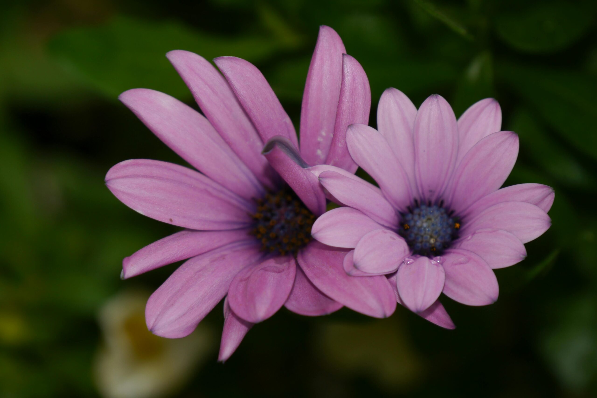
<question>between the pink petal seen at [177, 195] and the blurred green leaf seen at [144, 52] which is further from camera
Answer in a sentence.</question>
<answer>The blurred green leaf is the more distant one.</answer>
<question>Which has the larger depth value, the surface at [428, 210] or the surface at [77, 313]? Answer in a sentence.</question>
<answer>The surface at [77, 313] is further away.</answer>
<question>Estimate how far the blurred green leaf seen at [144, 52] lies from the surface at [161, 185] in the physical scene. Roughly is fine. Tell me briefly.</question>
<answer>~6cm</answer>
<question>I'm checking: the flower center disc seen at [282, 222] further than 8cm from the camera? Write 1 for yes and 0 for no.</question>
<answer>1</answer>
